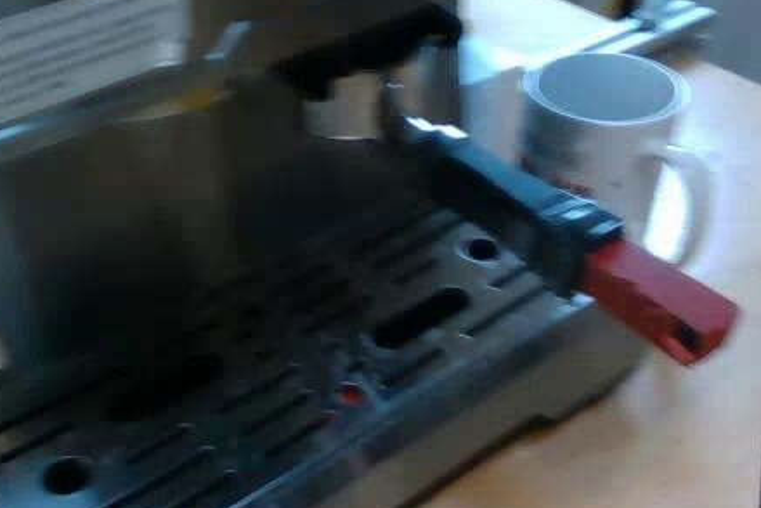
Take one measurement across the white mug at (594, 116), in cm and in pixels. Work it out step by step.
Actual size ≈ 11.3 cm
Edges: (528, 72), (710, 194)
Apparent size = √((710 − 528)² + (194 − 72)²) = 219 px
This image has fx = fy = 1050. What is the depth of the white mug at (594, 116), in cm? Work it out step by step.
Distance = focal length × actual size / apparent size = 1050 × 11.3 / 219 = 54.2 cm
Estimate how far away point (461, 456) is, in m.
0.439
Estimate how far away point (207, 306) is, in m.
0.469
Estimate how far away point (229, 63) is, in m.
0.282
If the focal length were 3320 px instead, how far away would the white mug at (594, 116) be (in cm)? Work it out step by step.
Distance = focal length × actual size / apparent size = 3320 × 11.3 / 219 = 171.3 cm
